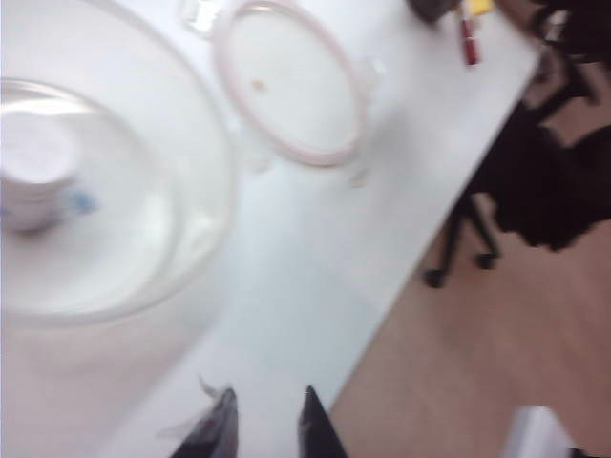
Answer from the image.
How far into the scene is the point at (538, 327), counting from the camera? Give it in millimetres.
1919 millimetres

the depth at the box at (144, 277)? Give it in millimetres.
249 millimetres

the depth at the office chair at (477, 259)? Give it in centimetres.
177.8 centimetres

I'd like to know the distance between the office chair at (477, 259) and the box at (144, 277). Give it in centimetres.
171.4 centimetres

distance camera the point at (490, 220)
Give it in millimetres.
1840 millimetres

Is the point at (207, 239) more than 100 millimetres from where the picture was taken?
yes

